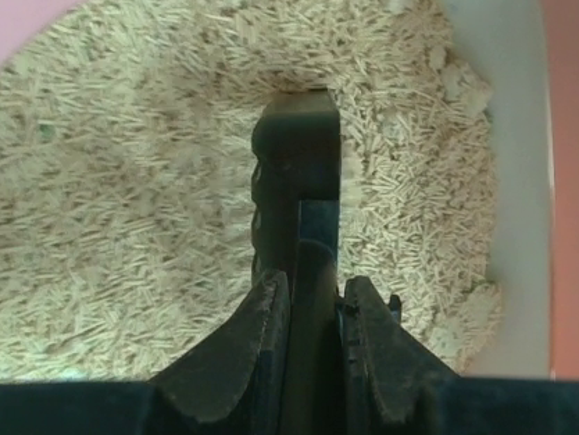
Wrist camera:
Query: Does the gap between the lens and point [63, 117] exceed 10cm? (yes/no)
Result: Yes
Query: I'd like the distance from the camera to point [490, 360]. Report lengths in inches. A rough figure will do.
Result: 13in
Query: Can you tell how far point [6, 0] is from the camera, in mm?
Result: 72mm
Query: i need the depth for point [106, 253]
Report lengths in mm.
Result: 227mm
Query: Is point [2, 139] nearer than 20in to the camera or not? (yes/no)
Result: Yes
